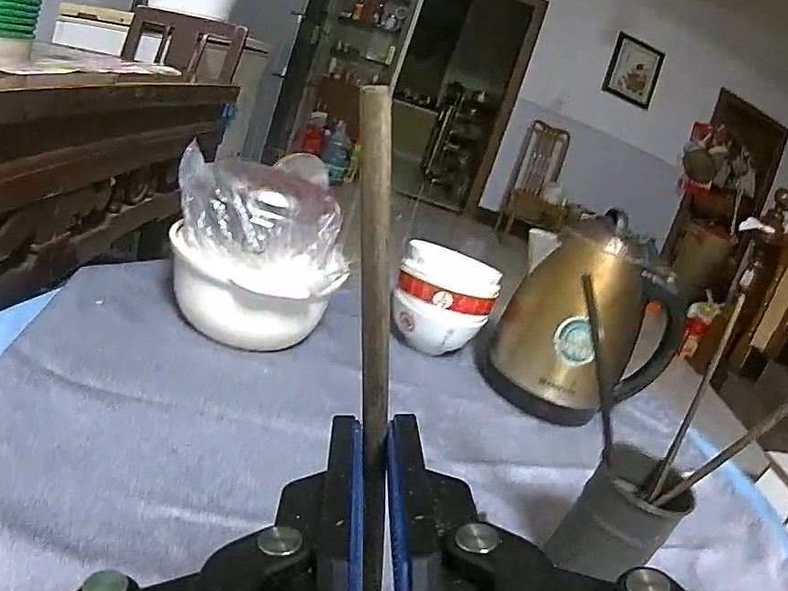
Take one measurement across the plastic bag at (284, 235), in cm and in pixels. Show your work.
Real span ≈ 16.0 cm
Endpoints: (181, 203), (342, 253)
Span in pixels = √((342 - 181)² + (253 - 203)²) = 169 px
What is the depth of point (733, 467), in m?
0.59
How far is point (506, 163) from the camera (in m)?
4.65
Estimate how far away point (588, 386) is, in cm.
56.5
